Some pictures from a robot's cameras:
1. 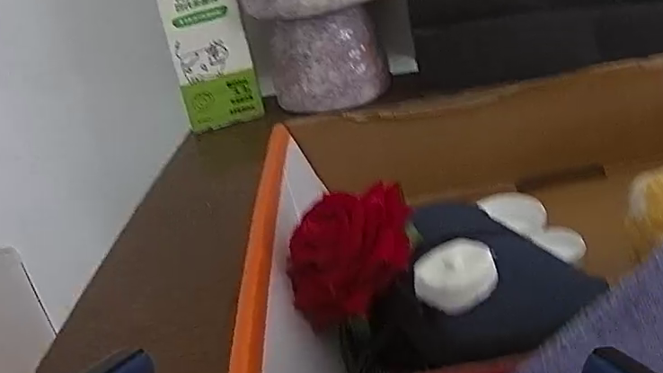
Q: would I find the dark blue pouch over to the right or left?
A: right
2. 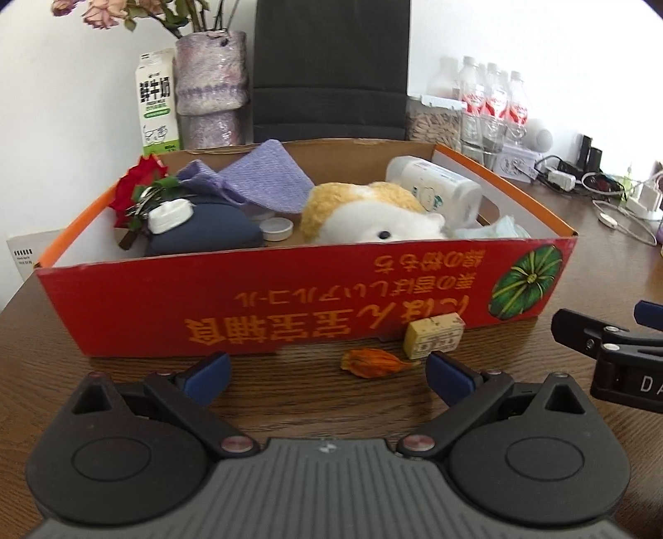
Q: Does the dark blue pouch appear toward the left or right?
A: left
